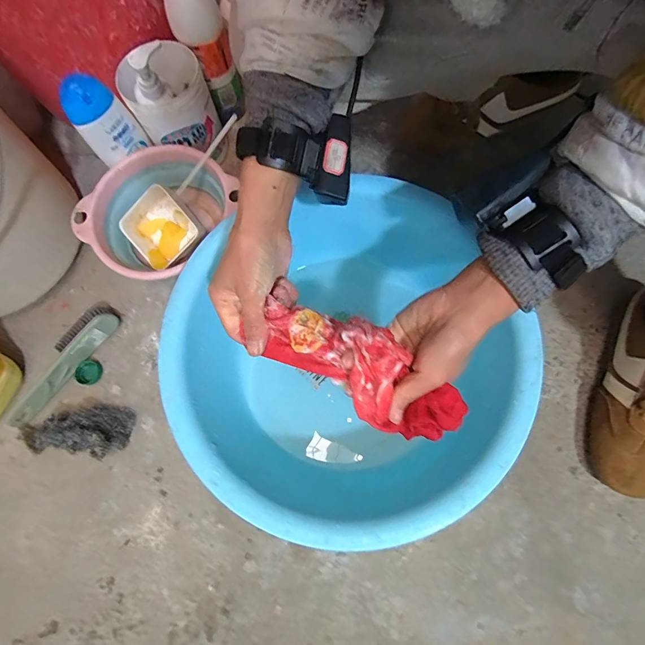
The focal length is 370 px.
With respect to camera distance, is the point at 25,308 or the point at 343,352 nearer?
the point at 343,352

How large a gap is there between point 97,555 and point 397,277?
511 mm

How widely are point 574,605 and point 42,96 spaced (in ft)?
3.029

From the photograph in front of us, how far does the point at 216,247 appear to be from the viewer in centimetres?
40.1

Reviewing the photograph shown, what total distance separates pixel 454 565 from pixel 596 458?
0.678 feet

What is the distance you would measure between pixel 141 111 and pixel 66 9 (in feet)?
0.389

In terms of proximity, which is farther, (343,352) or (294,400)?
(294,400)

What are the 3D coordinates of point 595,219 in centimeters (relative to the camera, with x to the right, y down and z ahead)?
(18.3, -6.9, 24.7)

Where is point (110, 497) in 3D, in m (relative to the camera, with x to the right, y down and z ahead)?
(-0.264, 0.218, 0.461)

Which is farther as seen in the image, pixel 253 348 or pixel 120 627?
pixel 120 627

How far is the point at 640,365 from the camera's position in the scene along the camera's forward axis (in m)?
0.419

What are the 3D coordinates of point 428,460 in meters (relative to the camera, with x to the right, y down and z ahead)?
(0.109, 0.142, 0.379)

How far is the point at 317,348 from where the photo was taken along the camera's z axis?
32.4 centimetres

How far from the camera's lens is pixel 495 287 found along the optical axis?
28.0cm

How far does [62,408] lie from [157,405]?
13.2cm

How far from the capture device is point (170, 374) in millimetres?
366

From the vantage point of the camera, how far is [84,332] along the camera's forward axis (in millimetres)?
483

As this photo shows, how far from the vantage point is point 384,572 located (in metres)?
0.424

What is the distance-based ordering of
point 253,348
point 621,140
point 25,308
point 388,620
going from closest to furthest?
point 621,140 < point 253,348 < point 388,620 < point 25,308

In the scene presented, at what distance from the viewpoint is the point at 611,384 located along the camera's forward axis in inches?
17.49

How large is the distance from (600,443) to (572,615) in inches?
7.49

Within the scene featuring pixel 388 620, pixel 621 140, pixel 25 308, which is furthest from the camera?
pixel 25 308

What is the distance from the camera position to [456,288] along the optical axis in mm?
296
